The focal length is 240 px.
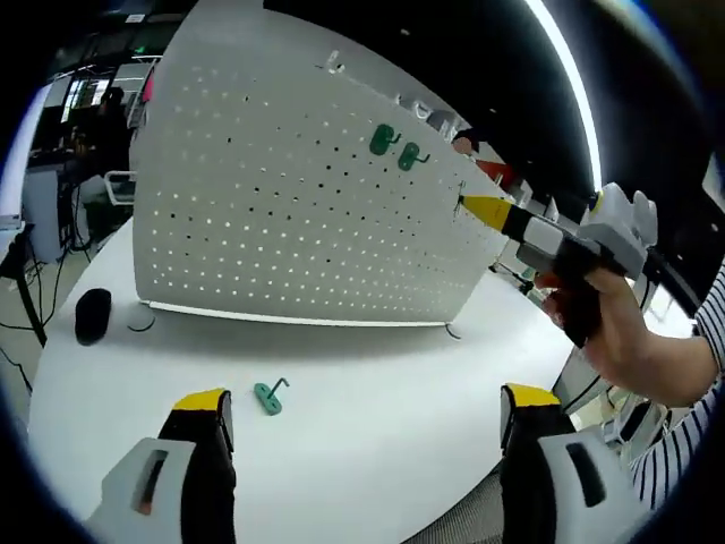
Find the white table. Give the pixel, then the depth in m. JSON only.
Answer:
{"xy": [374, 408], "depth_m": 0.308}

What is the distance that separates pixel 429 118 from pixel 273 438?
3.151 meters

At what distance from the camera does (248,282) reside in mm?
319

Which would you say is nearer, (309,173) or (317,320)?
(309,173)

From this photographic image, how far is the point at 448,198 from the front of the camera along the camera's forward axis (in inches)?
15.08

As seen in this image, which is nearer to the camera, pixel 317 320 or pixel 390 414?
pixel 390 414

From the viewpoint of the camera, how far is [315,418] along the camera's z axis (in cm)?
25.9

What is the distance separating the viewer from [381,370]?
0.386 m

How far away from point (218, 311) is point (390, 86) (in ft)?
10.467

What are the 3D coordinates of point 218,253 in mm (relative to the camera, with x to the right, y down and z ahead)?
(-194, -34, 275)

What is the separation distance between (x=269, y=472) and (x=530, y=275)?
2.313m

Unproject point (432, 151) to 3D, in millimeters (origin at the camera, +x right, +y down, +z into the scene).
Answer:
(103, -195, 319)

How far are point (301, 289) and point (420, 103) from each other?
2.798 m

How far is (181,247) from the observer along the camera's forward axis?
24.5cm

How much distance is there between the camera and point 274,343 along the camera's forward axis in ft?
1.110

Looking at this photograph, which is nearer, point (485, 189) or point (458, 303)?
point (485, 189)

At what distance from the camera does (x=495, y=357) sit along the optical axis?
0.580 m

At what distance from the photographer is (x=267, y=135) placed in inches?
8.79
